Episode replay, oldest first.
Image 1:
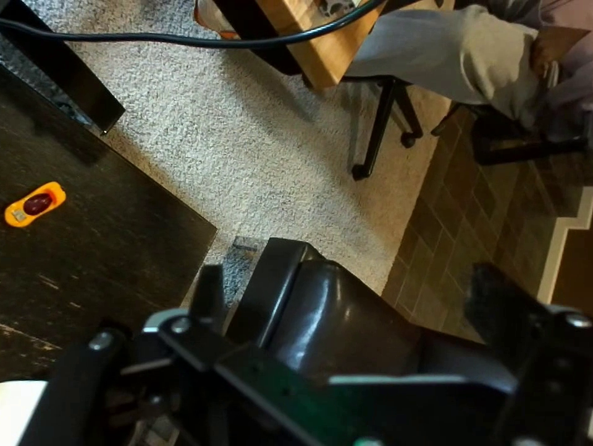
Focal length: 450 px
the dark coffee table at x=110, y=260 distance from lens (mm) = 624
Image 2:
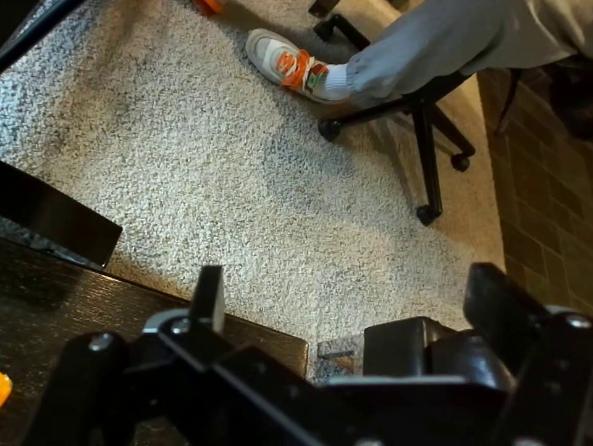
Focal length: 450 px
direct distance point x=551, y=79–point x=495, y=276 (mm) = 1105
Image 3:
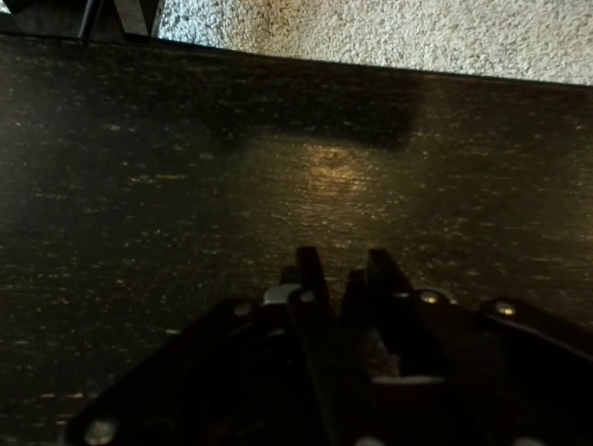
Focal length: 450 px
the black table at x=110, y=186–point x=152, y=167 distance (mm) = 18
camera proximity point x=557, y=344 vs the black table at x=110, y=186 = point x=557, y=344
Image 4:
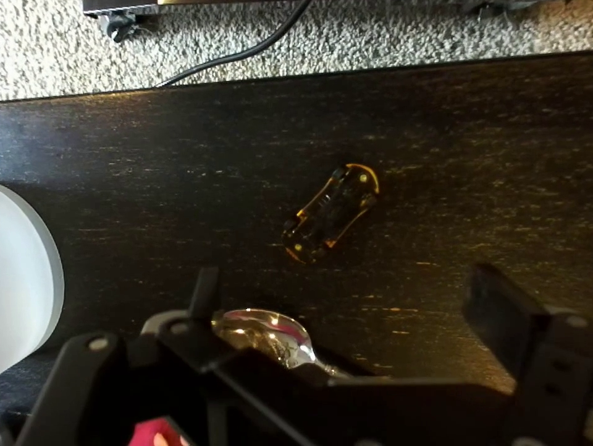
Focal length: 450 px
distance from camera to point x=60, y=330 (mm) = 357
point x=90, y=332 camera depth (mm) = 353
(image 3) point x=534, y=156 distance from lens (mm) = 207
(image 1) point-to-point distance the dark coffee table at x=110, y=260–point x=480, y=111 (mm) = 1061
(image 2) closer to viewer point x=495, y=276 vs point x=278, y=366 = point x=278, y=366
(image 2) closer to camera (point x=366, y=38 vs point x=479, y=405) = point x=479, y=405
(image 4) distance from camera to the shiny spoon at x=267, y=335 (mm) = 304
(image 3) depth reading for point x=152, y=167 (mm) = 180
